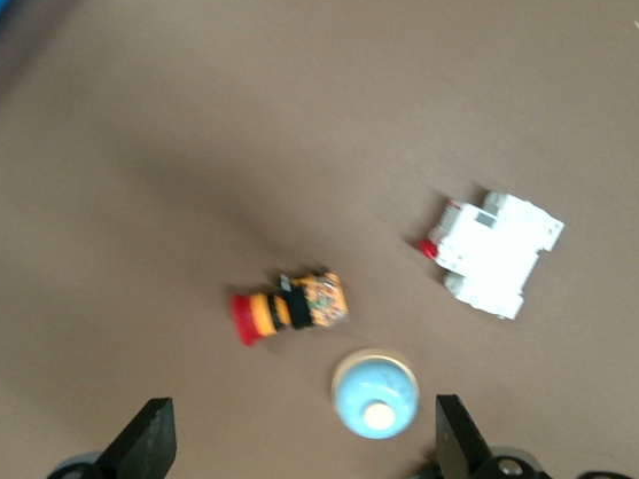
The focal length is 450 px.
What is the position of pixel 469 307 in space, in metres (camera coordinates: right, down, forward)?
(0.114, 0.052, 0.332)

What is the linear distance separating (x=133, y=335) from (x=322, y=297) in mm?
154

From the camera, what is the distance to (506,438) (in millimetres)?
350

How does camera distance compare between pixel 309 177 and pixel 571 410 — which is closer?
pixel 309 177

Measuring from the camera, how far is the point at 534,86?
30.2cm

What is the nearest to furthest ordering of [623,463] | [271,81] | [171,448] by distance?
[171,448] → [271,81] → [623,463]

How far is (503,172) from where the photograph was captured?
0.31 meters

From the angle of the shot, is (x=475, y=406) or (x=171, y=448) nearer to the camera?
(x=171, y=448)

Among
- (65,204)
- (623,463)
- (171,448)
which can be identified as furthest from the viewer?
(623,463)

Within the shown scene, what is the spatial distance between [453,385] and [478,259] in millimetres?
115

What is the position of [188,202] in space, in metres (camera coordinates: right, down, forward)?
(-0.094, -0.027, 0.325)

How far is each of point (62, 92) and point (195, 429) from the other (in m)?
0.27

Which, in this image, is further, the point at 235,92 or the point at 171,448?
the point at 235,92

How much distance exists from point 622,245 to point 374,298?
0.616 feet

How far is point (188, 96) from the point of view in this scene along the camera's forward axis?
0.31 metres

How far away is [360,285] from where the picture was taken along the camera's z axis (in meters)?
0.33

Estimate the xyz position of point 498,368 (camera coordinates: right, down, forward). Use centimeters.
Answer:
(14.0, 10.1, 34.0)

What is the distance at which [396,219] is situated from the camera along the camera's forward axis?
0.32 metres

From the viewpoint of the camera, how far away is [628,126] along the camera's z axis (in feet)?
1.00

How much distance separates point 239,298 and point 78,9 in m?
0.22

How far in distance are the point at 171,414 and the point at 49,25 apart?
290 mm

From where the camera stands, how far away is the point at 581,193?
1.029 feet

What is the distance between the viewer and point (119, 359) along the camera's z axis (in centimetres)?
34.8
